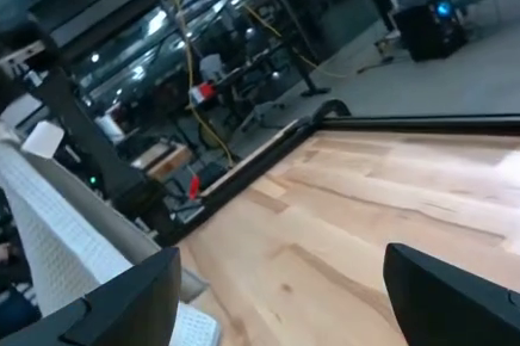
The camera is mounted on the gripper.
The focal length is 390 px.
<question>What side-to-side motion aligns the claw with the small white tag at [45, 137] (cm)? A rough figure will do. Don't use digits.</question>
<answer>twenty-three centimetres left</answer>
